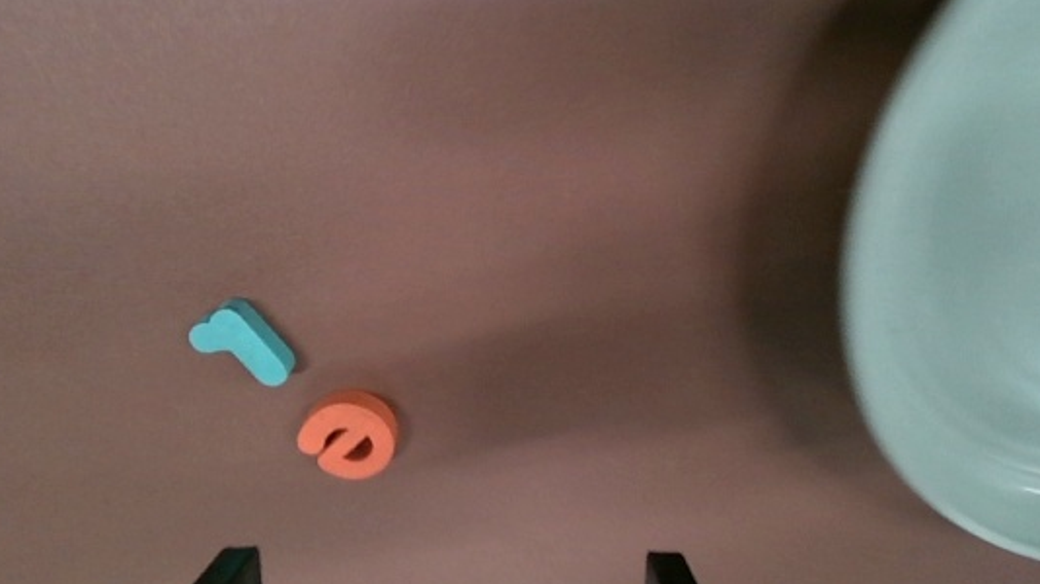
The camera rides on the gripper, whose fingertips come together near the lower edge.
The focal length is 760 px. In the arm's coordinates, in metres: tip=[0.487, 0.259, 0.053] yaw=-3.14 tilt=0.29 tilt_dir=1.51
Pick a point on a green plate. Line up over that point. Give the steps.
Green plate: pixel (992, 281)
Spot straight below the gripper: (472, 428)
Error right in the image ≈ 0.135 m
Error up in the image ≈ 0.048 m
Image right, in the arm's axes = (cos(yaw), sin(yaw)) = (cos(-3.14), sin(-3.14)) = (-1.000, -0.002)
Image up, in the arm's axes = (-sin(yaw), cos(yaw)) = (0.002, -1.000)
Move = error right × image right + error up × image up = 0.135 × (-1.000, -0.002) + 0.048 × (0.002, -1.000) = (-0.135, -0.048) m
Target = tip + move = (0.487, 0.259) + (-0.135, -0.048) = (0.352, 0.211) m
Distance to move = √((-0.135)² + (-0.048)²) = 0.143 m
Lined up to begin with (within 0.02 m)? 0.143 ≥ 0.02, so no
